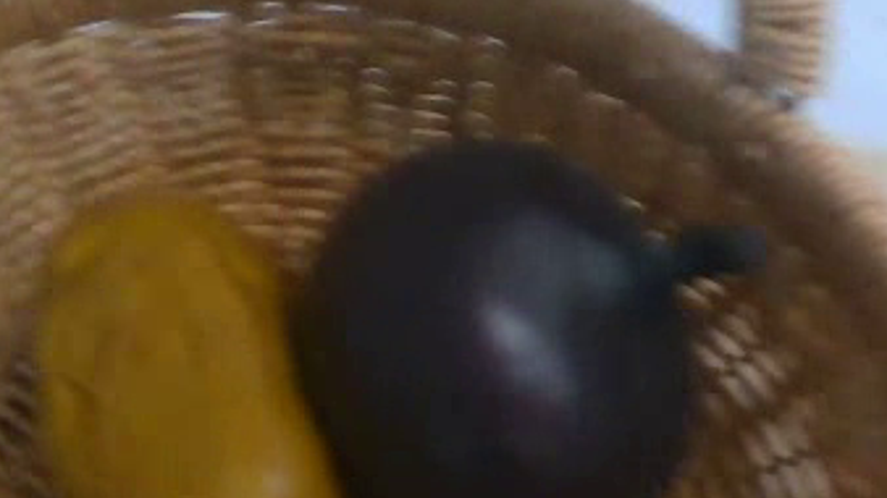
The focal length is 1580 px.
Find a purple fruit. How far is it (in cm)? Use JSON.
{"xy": [502, 355], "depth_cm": 27.0}
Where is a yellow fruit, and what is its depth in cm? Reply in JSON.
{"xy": [177, 423], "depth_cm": 28.1}
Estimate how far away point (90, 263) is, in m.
0.300
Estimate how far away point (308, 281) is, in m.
0.293
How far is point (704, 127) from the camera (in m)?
0.301
